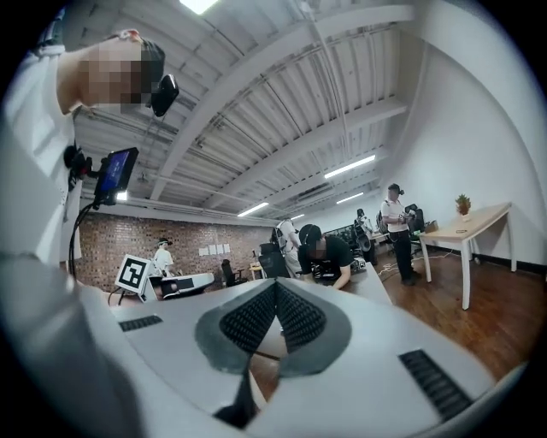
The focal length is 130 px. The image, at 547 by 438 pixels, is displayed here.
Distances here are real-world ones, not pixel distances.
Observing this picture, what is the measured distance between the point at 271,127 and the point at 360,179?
3.81 metres

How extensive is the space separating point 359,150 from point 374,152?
491 mm

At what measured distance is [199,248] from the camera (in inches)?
136.81

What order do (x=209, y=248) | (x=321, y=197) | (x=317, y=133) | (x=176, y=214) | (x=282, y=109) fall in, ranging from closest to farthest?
(x=282, y=109), (x=317, y=133), (x=176, y=214), (x=209, y=248), (x=321, y=197)

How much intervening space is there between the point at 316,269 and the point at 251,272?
4201mm

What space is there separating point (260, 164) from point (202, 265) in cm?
322.6

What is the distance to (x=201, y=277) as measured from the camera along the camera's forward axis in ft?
0.75

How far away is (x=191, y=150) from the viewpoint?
1898 millimetres

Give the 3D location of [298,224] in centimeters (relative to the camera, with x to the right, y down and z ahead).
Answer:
(103.2, 38.5, 543.4)

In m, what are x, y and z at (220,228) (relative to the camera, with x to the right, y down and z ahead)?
(-1.925, 0.469, 4.335)

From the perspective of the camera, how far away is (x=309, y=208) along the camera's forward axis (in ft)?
16.93

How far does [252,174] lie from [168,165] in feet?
5.33

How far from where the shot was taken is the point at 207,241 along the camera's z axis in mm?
3771

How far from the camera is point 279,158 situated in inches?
94.09

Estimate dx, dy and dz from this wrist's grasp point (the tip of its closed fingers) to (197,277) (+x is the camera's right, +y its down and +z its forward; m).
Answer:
(-0.149, 0.072, 0.116)

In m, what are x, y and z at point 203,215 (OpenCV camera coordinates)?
(-2.262, -0.013, 3.820)

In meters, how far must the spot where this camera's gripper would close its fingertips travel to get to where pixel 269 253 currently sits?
1.93

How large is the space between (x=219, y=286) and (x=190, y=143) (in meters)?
3.87

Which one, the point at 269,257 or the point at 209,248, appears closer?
the point at 269,257

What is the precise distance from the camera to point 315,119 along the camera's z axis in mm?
1847

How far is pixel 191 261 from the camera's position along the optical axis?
3.12m

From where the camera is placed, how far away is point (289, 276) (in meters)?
1.89

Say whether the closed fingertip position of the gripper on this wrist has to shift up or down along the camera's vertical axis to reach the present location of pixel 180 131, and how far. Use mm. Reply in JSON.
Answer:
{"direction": "up", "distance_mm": 1181}

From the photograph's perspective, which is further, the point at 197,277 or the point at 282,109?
the point at 282,109

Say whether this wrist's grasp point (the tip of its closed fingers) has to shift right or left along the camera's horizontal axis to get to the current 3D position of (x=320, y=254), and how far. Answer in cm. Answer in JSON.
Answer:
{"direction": "right", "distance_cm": 36.1}

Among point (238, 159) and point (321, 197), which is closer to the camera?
point (238, 159)

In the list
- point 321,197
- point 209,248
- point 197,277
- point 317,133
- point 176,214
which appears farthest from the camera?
point 321,197
